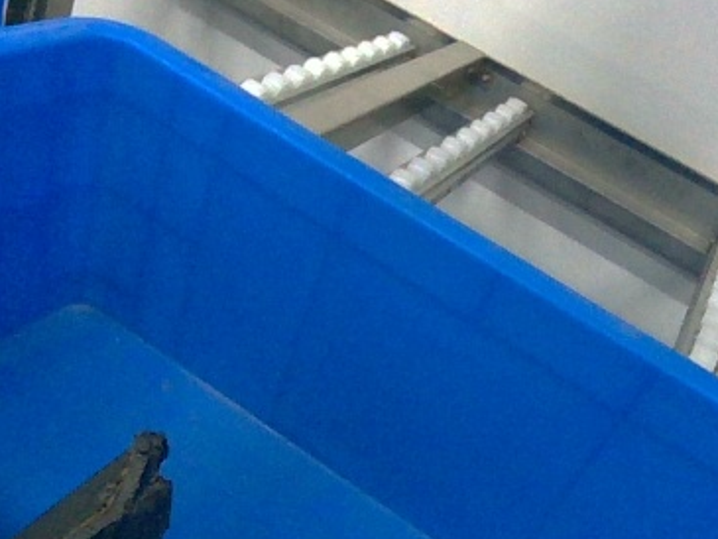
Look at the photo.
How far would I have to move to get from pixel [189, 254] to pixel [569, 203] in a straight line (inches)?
24.8

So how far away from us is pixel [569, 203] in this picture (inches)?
35.9

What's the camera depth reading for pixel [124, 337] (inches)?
16.5

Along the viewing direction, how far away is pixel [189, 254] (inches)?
14.8

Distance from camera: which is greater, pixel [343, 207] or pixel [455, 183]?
pixel [455, 183]

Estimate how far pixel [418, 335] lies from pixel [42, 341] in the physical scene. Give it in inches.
7.7

